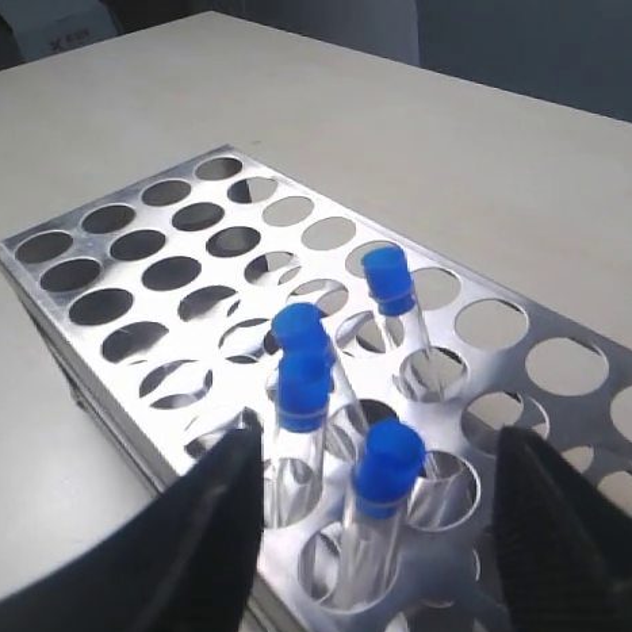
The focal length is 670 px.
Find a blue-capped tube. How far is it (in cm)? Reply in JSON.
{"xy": [390, 463], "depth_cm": 12.1}
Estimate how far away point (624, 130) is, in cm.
48.5
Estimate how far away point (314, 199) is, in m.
0.266
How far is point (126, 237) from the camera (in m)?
0.260
